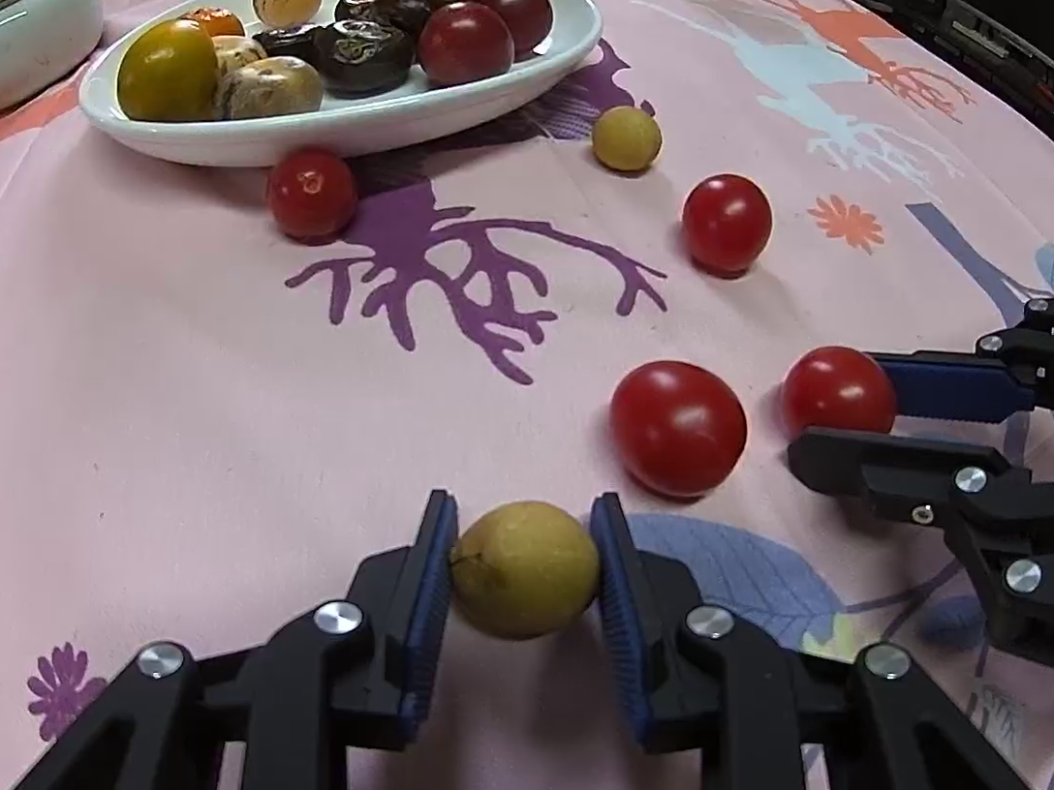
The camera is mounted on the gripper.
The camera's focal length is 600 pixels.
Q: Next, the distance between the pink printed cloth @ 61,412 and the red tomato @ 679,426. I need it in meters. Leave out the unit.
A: 0.164
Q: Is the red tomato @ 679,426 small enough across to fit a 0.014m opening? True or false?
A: False
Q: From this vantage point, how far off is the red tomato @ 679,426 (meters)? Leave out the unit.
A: 0.122
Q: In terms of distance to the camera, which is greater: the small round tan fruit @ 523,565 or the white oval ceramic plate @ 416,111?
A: white oval ceramic plate
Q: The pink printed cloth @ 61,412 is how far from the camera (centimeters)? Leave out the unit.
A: 13.2
